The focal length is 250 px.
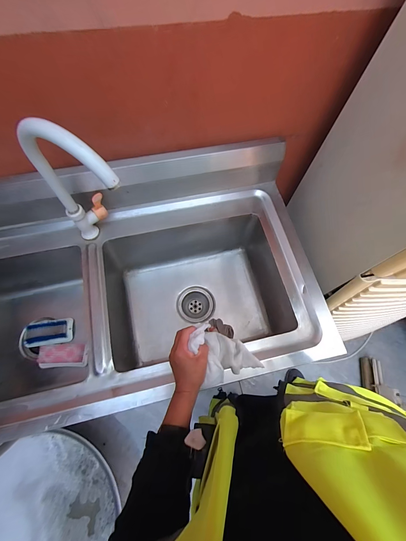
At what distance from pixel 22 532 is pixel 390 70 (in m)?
1.77

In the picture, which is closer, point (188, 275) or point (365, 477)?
point (365, 477)

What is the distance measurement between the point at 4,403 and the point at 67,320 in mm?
255

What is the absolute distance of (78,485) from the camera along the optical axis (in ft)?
3.15

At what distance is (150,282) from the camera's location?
0.77 metres

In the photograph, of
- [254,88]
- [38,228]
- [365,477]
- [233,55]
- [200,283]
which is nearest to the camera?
[365,477]

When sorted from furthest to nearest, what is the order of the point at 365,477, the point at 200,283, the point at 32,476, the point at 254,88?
the point at 32,476
the point at 200,283
the point at 254,88
the point at 365,477

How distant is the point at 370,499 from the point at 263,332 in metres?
0.58

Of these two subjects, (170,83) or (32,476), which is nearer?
(170,83)

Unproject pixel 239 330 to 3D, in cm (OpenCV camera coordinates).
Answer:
(11.0, 17.8, 73.0)

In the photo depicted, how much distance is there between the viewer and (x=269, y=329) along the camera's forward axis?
2.370ft

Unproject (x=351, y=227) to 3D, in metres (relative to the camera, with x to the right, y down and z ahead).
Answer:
(0.360, -0.105, 0.596)

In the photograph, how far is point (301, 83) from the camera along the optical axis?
19.83 inches

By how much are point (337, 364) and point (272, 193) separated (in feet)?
3.46

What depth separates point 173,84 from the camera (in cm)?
45.2

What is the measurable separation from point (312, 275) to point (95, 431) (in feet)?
3.94

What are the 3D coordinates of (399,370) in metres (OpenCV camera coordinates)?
(1.049, 0.535, 1.313)

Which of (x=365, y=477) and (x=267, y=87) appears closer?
(x=365, y=477)

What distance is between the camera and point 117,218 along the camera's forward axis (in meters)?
0.63

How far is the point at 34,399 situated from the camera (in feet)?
1.56

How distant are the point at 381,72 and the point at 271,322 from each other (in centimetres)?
58.6

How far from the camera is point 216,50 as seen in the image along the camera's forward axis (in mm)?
414

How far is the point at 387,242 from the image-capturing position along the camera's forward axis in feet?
1.72
